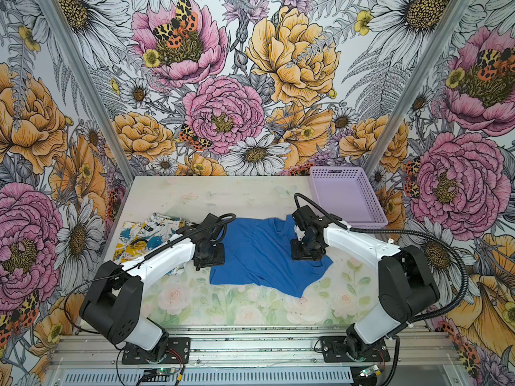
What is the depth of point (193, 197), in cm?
115.6
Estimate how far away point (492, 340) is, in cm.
65.0
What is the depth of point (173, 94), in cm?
94.8
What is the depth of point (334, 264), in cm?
93.8
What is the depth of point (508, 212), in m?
0.614
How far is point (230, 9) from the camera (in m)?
0.755
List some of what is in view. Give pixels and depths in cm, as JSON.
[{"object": "white slotted cable duct", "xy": [63, 377], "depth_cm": 71.9}]
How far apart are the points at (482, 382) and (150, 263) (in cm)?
95.5
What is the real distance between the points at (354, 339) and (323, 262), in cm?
29.2
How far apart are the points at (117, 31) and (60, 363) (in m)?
1.050
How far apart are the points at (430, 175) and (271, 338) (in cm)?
78.2
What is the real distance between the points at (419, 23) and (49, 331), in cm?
149.1
